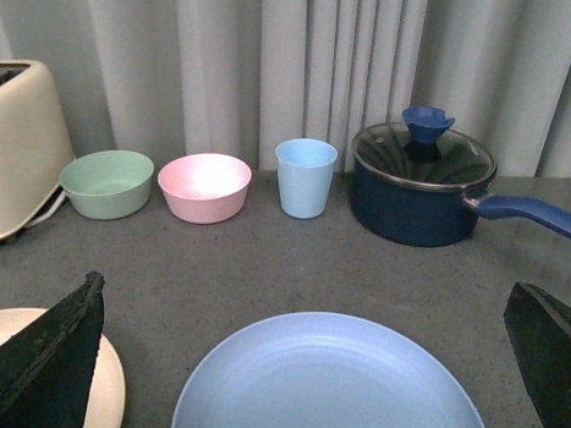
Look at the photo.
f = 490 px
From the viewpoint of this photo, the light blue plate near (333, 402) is 38.2 cm away.
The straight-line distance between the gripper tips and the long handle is 44.4 cm.
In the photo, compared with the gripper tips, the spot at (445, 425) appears lower.
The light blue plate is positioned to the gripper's right.
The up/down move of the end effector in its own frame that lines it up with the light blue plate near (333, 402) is 26.9 cm down.
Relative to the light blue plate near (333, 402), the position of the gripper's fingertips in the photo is higher.
